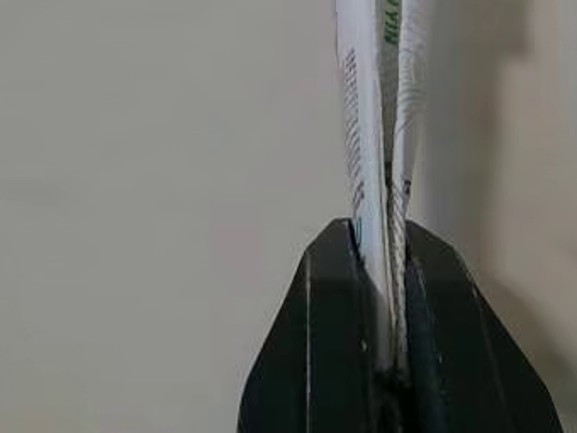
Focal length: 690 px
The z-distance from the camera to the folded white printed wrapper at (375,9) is 10.9 centimetres.
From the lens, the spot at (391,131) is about 10.0 centimetres away.
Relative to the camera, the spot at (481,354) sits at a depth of 7.6 centimetres.
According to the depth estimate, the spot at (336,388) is 7.3 centimetres from the camera.
